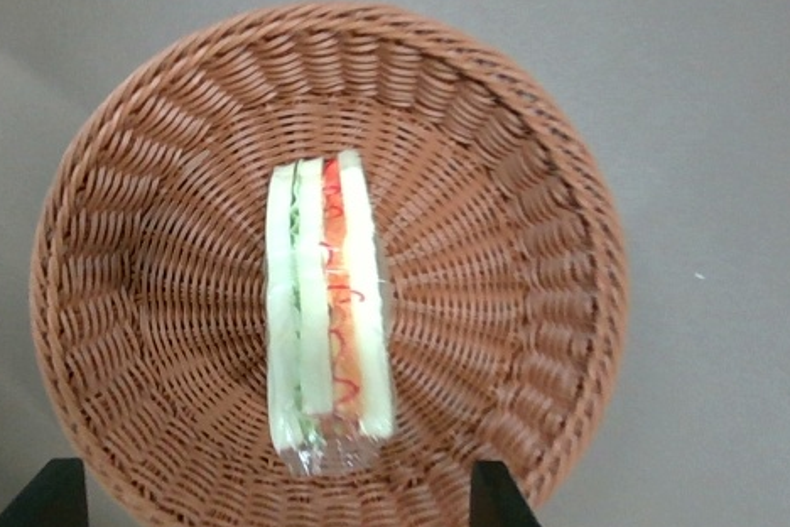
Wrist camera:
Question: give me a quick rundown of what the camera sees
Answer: A round brown woven basket sits on a plain grey surface, with a sandwich in clear wrap lying inside it. Dark gripper fingertips show at the bottom edge of the view.

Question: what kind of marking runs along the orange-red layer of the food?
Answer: Thin red squiggly lines run along it.

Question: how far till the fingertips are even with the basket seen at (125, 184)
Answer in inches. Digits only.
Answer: 7

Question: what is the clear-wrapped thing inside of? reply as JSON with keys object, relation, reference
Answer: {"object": "sandwich", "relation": "in", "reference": "basket"}

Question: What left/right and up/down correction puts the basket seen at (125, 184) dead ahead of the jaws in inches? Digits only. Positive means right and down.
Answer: -4, -2

